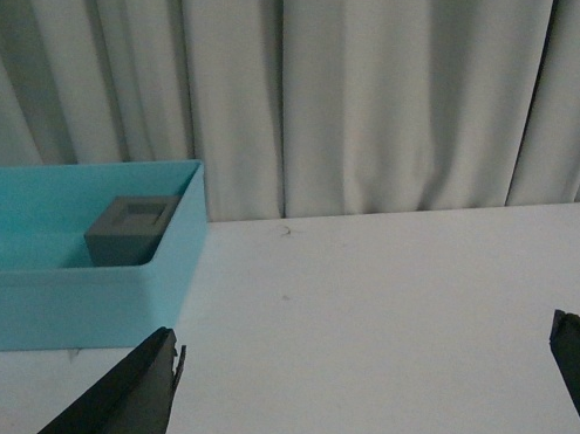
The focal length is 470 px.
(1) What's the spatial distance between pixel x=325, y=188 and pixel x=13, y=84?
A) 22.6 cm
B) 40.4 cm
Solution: B)
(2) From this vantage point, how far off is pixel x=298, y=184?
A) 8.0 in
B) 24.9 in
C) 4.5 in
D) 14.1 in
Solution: B)
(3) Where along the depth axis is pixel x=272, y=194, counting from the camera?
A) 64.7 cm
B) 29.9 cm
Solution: A)
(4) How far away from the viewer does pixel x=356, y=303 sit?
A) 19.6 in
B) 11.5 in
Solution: A)
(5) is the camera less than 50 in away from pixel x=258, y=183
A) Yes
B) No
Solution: A)
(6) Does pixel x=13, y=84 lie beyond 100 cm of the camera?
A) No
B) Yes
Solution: A)
